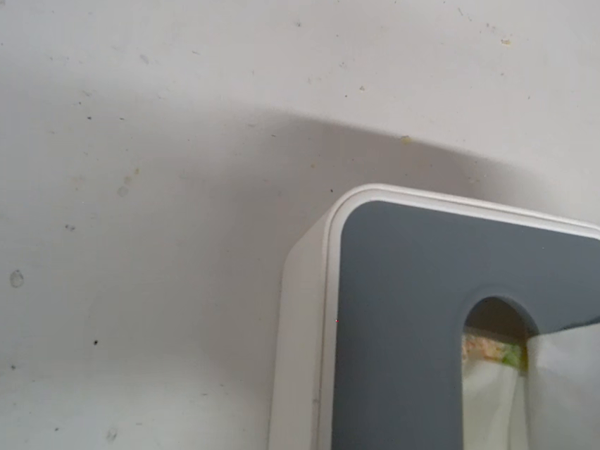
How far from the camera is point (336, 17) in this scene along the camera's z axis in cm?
23.8

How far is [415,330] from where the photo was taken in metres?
0.14

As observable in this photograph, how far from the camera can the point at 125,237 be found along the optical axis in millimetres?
188

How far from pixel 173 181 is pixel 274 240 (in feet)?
0.15

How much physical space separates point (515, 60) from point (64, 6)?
0.752 ft

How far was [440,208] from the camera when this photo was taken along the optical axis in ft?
0.50

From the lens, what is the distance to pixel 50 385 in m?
0.17

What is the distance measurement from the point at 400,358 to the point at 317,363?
0.98 inches

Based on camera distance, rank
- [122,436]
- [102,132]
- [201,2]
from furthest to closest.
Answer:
[201,2] → [102,132] → [122,436]

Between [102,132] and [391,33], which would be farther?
[391,33]

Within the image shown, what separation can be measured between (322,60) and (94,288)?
0.14 metres

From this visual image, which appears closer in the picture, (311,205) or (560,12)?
(311,205)

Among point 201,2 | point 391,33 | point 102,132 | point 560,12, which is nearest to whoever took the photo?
point 102,132

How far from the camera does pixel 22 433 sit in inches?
6.51

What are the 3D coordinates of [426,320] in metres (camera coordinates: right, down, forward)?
(0.038, 0.027, 0.141)

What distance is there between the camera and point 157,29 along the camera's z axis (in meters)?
0.21

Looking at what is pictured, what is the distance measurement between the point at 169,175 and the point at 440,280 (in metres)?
0.12

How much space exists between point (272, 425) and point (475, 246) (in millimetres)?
95

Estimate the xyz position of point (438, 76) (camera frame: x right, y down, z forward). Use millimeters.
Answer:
(74, -74, 245)

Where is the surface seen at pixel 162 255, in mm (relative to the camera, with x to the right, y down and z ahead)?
(-53, 11, 189)

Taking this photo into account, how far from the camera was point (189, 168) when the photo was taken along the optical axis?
0.656 feet

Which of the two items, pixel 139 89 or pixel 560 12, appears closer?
pixel 139 89

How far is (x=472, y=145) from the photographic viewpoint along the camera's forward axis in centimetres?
23.9
